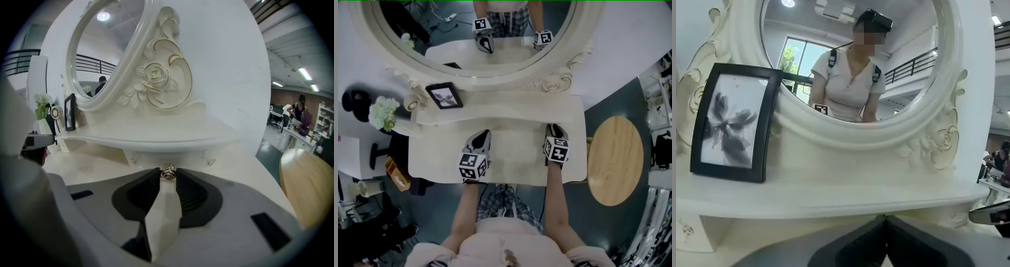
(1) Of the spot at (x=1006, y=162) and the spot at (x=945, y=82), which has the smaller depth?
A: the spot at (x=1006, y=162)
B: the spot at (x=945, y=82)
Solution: B
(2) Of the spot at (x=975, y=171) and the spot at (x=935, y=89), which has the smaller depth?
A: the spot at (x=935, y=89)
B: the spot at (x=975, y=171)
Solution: A
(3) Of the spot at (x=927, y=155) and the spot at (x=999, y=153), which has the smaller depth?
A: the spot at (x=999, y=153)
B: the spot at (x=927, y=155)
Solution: B
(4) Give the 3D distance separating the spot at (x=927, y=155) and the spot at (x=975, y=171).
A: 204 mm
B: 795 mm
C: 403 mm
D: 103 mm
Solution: C
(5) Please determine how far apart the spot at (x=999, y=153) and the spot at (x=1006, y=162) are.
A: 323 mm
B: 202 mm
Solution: B
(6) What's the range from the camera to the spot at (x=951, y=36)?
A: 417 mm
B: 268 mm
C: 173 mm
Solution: B
